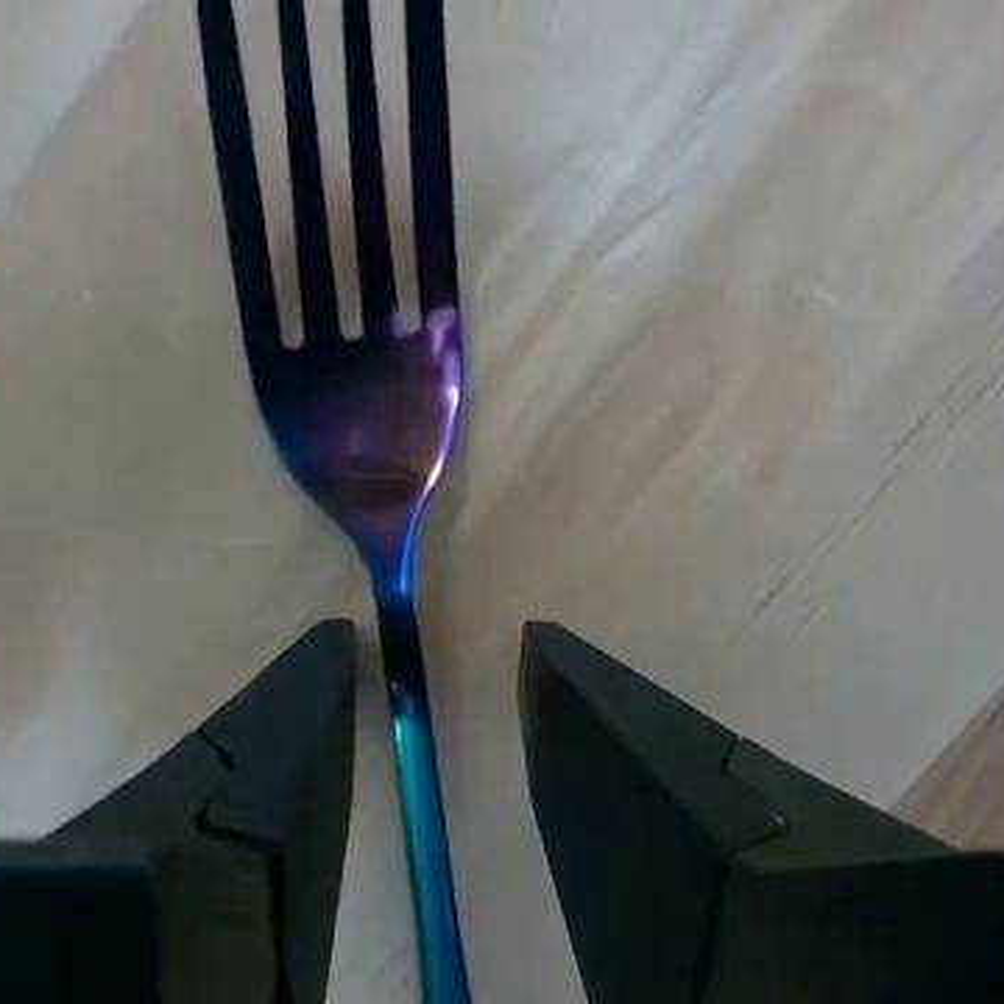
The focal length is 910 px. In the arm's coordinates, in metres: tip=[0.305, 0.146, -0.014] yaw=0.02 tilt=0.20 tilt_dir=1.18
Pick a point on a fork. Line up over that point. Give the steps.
Fork: at (377, 419)
Going straight down, the gripper lands at: (451, 665)
Gap right in the image ≈ -0.009 m
Gap up in the image ≈ 0.030 m
Image right, in the arm's axes = (cos(yaw), sin(yaw)) = (cos(0.02), sin(0.02)) = (1.000, 0.020)
Image up, in the arm's axes = (-sin(yaw), cos(yaw)) = (-0.020, 1.000)
Move = gap right × image right + gap up × image up = -0.009 × (1.000, 0.020) + 0.030 × (-0.020, 1.000) = (-0.010, 0.030) m
Target = tip + move = (0.305, 0.146) + (-0.010, 0.030) = (0.295, 0.176) m
Distance to move = √((-0.010)² + 0.030²) = 0.032 m
Lined up before the move (within 0.02 m)? 0.032 ≥ 0.02, so no
